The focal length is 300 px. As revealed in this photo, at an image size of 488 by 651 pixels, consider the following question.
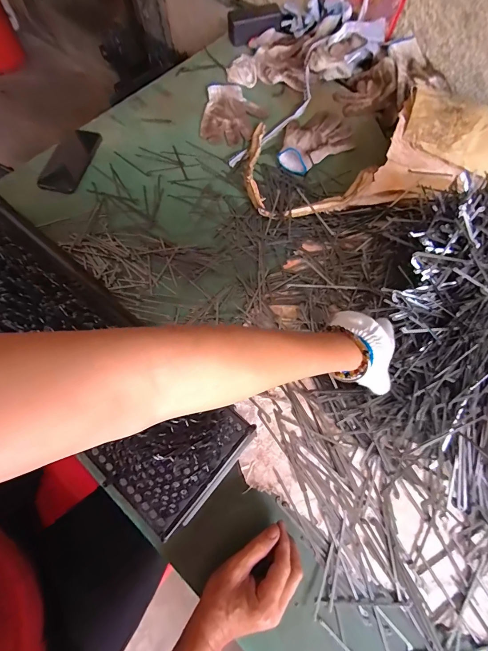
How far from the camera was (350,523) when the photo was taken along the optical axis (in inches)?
15.09

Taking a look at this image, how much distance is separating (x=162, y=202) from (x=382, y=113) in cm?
53.2

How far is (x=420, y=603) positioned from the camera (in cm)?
35.4

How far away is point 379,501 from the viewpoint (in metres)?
0.39

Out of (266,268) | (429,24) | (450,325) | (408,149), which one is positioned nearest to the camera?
(450,325)

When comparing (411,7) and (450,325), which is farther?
(411,7)

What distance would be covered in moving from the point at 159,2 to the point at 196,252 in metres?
1.31

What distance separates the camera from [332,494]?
1.298 ft

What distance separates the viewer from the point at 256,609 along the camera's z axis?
297 millimetres

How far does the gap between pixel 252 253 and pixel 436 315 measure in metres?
0.30

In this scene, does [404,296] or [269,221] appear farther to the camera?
[269,221]

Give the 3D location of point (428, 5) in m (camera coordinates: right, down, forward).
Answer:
(0.399, -0.691, 0.646)

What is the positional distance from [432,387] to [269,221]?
379 millimetres

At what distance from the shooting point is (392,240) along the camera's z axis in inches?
21.06

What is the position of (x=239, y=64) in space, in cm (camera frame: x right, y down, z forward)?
(-1.0, -63.0, 72.2)

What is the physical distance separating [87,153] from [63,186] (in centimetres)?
8.6

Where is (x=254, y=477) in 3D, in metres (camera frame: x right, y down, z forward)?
(0.013, 0.202, 0.397)

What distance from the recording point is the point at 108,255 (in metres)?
0.54

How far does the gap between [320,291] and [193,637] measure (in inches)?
18.17

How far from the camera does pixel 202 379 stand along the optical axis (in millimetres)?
211

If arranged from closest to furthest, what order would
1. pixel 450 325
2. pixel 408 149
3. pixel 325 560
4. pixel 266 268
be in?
pixel 325 560 → pixel 450 325 → pixel 266 268 → pixel 408 149

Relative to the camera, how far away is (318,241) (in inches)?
21.63

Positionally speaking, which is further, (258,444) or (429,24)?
(429,24)
